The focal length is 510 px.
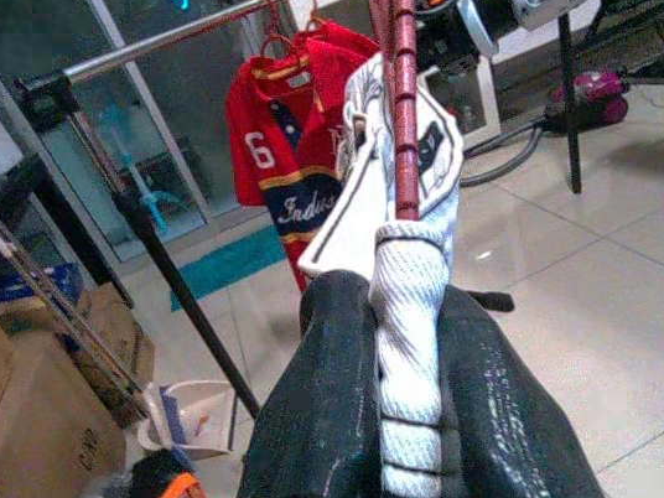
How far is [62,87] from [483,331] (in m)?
0.754

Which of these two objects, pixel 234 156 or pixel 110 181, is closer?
pixel 110 181

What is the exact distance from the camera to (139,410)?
1.264 meters

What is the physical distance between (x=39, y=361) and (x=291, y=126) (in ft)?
2.398

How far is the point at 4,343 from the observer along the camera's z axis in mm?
1108

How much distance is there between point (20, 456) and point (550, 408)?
3.593 feet

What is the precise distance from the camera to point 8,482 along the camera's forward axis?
0.871 metres

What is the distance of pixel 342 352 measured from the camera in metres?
0.070

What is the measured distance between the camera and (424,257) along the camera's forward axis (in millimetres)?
82

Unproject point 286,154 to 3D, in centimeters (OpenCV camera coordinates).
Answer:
(-8.8, -18.7, 99.8)

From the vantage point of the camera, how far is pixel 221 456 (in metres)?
1.211

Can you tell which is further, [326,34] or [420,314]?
[326,34]

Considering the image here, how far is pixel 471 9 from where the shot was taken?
1.313 feet

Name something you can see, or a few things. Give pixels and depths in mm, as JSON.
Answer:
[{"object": "clothes rail", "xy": [188, 31], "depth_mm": 774}]

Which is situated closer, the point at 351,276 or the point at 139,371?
the point at 351,276

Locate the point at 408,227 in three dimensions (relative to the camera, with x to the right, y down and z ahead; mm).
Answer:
(13, -4, 85)

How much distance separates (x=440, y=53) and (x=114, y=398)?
1259 mm

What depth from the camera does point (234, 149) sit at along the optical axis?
3.326ft
